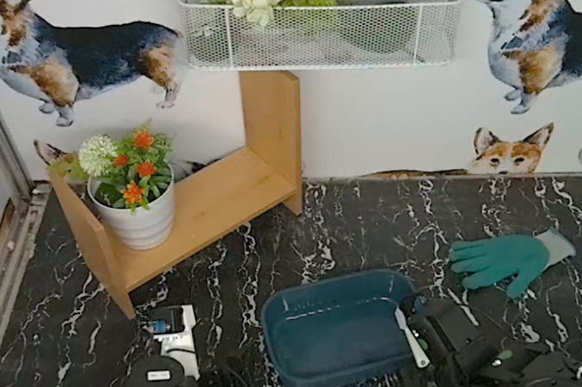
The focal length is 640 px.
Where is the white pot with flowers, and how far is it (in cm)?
(130, 178), 94.3 cm
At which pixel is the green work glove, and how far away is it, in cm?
(522, 261), 110.1 cm
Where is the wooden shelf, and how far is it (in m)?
(223, 193), 1.162 m
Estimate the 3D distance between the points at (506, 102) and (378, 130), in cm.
23.4
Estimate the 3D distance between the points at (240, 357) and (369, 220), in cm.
48.2
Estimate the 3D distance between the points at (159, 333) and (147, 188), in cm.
27.4
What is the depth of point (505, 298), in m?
1.072
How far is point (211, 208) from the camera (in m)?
1.105
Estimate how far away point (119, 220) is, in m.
0.978
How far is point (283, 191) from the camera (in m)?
1.139
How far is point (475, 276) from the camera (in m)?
1.096
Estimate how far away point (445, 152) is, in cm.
124.9
